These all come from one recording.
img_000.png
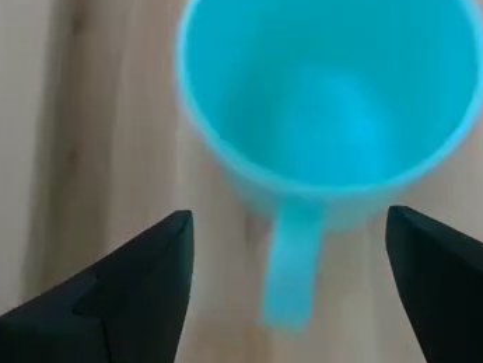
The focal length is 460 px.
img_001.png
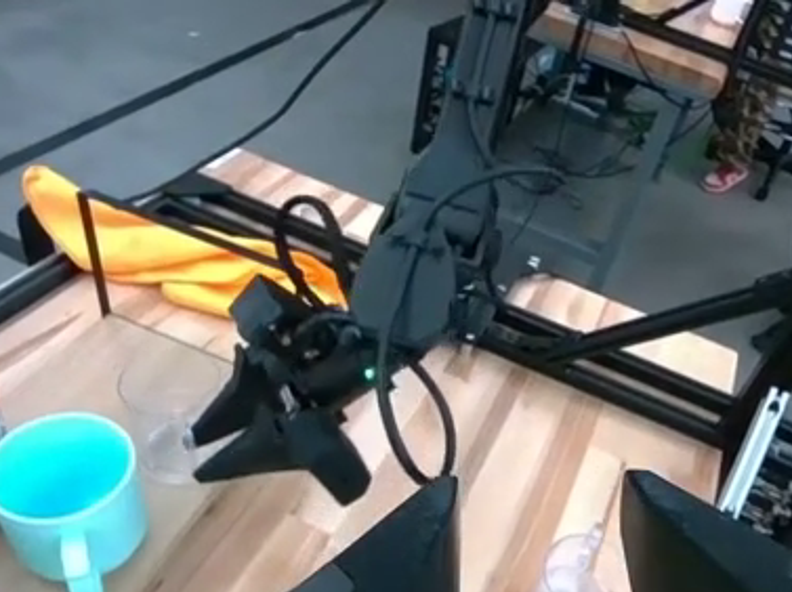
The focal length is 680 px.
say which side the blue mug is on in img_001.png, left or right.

left

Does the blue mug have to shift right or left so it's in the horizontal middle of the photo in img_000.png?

left

